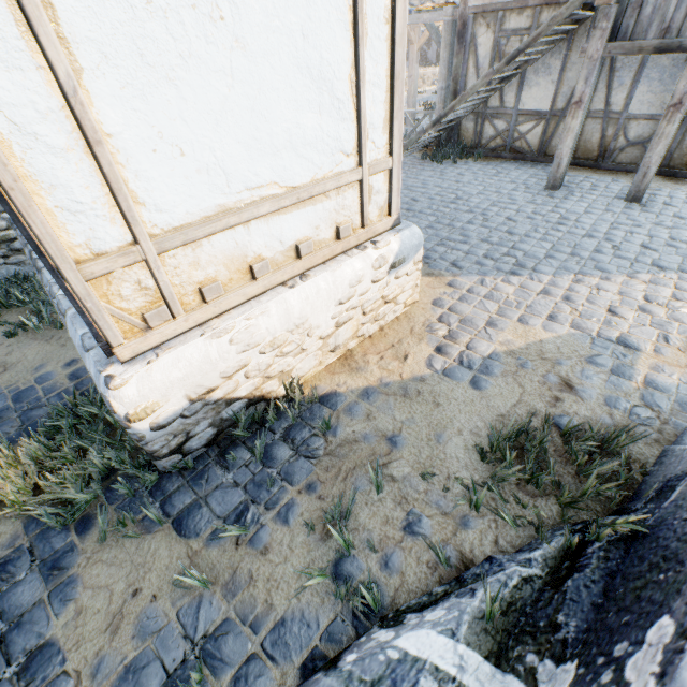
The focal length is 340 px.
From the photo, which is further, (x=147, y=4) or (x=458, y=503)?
(x=458, y=503)

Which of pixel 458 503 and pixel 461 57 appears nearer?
pixel 458 503

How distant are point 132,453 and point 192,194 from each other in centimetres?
225

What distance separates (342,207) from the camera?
320cm

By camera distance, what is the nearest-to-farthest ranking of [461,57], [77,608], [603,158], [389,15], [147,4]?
1. [147,4]
2. [77,608]
3. [389,15]
4. [603,158]
5. [461,57]

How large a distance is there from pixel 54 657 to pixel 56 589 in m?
0.39

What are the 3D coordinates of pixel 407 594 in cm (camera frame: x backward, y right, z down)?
(-211, 39, 154)

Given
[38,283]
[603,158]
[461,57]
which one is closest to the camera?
[38,283]

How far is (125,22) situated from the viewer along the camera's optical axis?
1688 millimetres

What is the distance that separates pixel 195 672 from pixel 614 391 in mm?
3757

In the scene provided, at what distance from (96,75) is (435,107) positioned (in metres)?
10.3

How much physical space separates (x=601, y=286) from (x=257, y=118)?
4.48 meters

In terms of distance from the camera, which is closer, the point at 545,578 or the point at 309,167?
the point at 545,578

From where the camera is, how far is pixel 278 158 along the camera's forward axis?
2.55m

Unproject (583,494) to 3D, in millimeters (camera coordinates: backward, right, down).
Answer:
(-2439, 1704, 1071)

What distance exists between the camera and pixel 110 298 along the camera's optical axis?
219 centimetres

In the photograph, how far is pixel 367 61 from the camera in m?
2.70

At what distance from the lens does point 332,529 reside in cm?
224

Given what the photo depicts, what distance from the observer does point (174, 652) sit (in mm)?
1980

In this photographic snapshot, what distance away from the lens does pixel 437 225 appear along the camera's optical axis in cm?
611

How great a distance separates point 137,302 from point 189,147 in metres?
1.04

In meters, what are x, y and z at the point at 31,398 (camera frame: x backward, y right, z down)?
(-3.59, -3.26, 0.58)

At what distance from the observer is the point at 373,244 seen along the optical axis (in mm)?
3510
